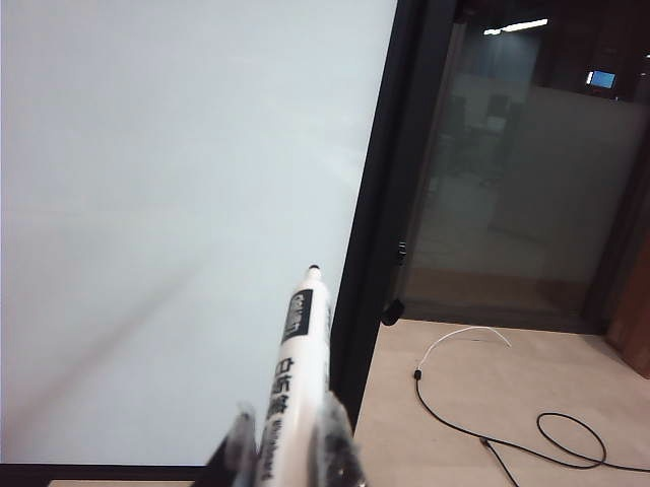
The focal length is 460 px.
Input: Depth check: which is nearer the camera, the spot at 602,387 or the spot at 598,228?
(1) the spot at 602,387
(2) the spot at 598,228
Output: 1
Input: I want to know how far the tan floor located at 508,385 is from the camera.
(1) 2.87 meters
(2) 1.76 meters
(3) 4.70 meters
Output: 2
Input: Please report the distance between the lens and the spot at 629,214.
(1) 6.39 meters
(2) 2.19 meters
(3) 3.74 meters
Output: 2
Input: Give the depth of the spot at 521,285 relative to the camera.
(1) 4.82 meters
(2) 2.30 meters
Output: 2
